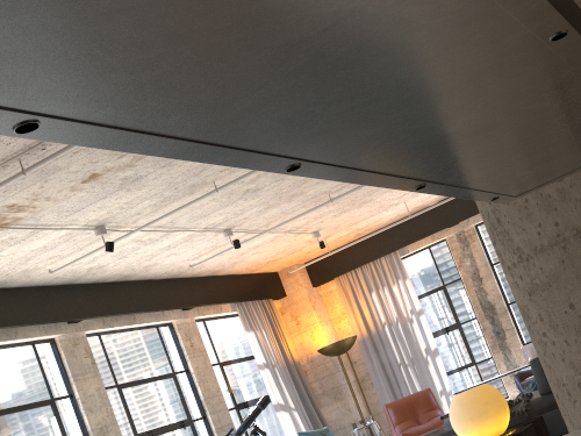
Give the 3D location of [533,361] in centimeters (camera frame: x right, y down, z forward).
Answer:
(205, 120, 849)

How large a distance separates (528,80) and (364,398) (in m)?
13.2

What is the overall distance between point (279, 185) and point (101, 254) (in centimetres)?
190

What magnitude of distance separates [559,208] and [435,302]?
12045 mm

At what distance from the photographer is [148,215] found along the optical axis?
980 cm

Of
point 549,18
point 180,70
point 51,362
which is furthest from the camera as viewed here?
point 51,362

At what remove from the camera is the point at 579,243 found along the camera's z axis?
3.27 m

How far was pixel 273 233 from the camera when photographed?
12.6 metres

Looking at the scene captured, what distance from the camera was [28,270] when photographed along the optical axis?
10174mm

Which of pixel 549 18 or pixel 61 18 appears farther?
pixel 549 18

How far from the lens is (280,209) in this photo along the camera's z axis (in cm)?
1162

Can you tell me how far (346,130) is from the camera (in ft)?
5.43

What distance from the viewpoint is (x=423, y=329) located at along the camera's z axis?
591 inches

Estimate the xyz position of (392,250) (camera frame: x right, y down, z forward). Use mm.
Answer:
(1507, 481, 15246)

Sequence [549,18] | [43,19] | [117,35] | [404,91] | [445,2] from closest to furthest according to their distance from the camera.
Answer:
[43,19] < [117,35] < [445,2] < [549,18] < [404,91]

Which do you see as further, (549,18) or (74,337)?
(74,337)

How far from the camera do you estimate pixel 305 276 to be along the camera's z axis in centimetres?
1573

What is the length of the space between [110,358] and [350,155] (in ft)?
34.2

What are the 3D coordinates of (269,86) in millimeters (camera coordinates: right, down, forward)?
(-26, -165, 1323)

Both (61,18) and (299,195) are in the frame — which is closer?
(61,18)

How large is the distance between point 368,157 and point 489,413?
235 inches

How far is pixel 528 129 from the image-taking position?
2.16 metres

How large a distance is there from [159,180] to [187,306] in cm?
456
